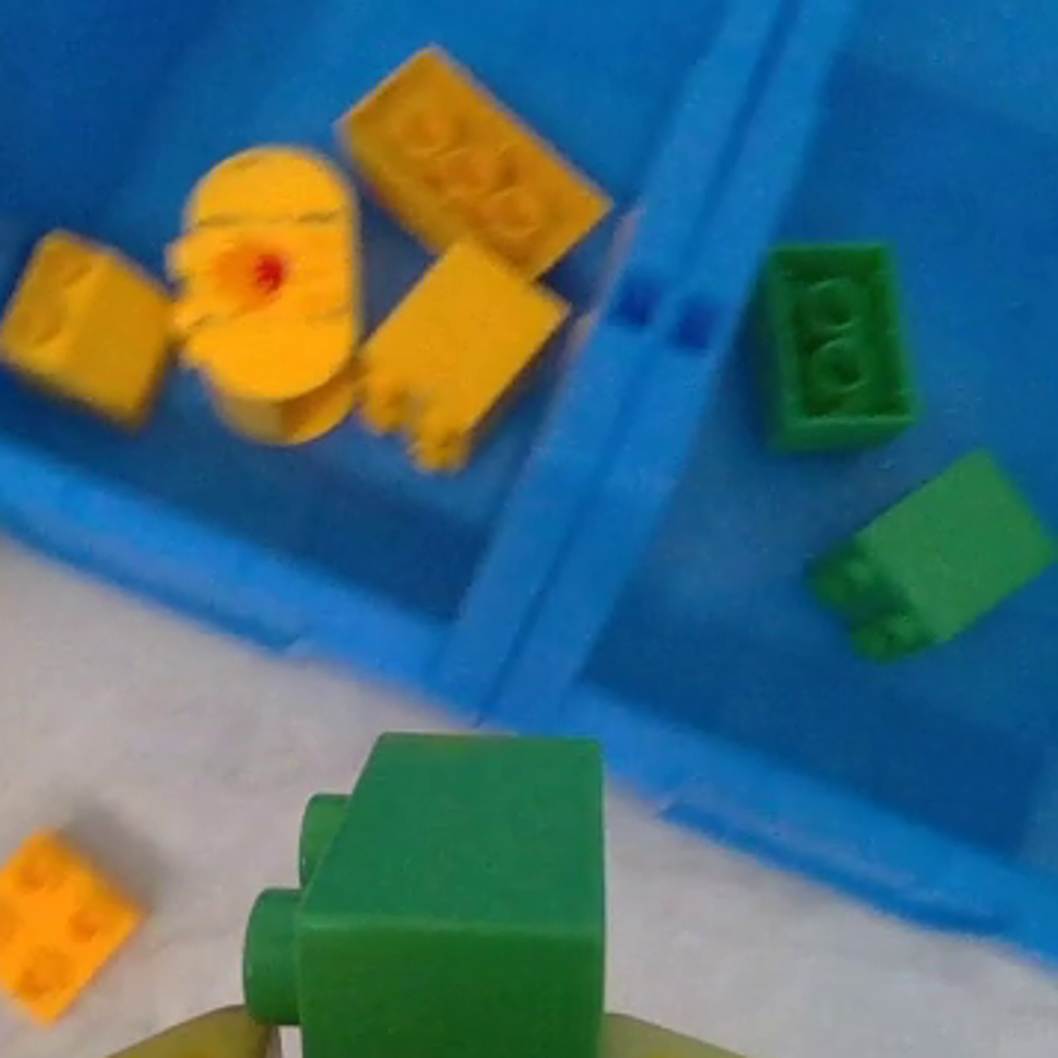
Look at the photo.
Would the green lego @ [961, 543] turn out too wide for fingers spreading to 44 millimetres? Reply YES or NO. NO
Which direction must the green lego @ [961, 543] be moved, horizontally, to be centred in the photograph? Left
